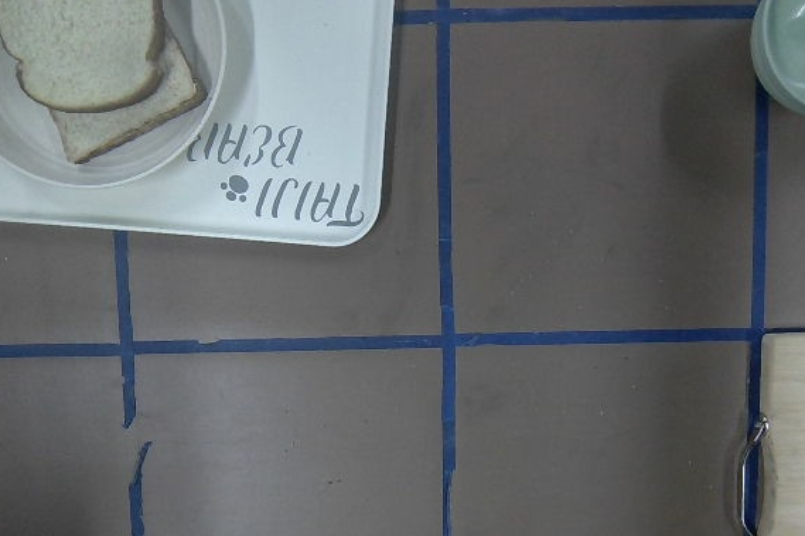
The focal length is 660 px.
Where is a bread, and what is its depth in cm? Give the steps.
Pixel: (87, 53)
Endpoints: (12, 54), (159, 54)
Apparent size = 159 - 12 = 147 px
Real size ≈ 9.6 cm
Distance from the camera = focal length · real size / apparent size = 660 · 9.6 / 147 = 43.1 cm
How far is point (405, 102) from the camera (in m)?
0.485
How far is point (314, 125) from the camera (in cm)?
48.5
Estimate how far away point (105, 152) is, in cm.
47.2
